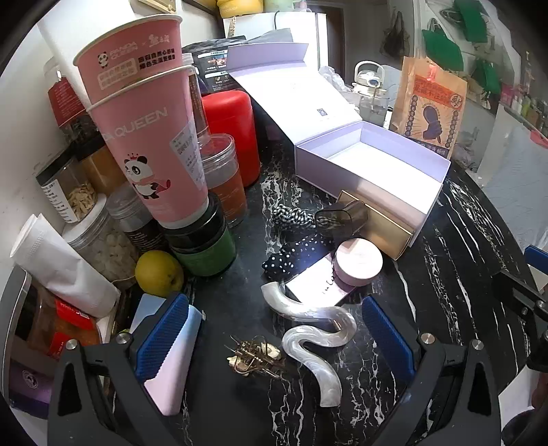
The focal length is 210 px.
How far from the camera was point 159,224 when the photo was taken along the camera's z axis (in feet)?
0.61

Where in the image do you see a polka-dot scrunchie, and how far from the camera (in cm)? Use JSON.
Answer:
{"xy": [295, 256], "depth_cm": 22.8}

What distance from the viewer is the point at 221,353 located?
180mm

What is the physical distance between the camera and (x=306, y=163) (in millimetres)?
322

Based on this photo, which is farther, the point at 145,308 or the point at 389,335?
the point at 145,308

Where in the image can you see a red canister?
[233, 134]

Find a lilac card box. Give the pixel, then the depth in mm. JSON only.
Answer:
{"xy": [319, 283], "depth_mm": 207}

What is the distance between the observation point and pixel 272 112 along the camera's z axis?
0.32 m

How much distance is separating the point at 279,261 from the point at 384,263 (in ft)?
0.43

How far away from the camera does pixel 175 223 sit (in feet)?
0.59

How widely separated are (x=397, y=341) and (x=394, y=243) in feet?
0.55

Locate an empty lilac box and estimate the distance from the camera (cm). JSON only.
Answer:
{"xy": [373, 168], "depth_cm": 36.0}

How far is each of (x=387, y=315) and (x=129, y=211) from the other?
0.759 ft

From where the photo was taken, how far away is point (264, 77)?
338 mm

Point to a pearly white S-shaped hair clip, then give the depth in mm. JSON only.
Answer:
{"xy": [308, 329], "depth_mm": 157}

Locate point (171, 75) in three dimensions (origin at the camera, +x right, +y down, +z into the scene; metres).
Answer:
(-0.064, -0.099, 0.094)

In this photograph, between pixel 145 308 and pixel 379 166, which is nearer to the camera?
pixel 145 308

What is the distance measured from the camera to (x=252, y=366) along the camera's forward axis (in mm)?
148

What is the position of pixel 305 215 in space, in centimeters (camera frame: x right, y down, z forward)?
(3.9, -2.1, 25.2)

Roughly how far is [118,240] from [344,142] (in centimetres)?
43.7

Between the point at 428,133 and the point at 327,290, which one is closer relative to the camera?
the point at 327,290

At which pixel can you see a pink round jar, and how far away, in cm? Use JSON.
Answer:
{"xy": [358, 262], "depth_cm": 19.5}

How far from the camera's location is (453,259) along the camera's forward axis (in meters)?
0.22
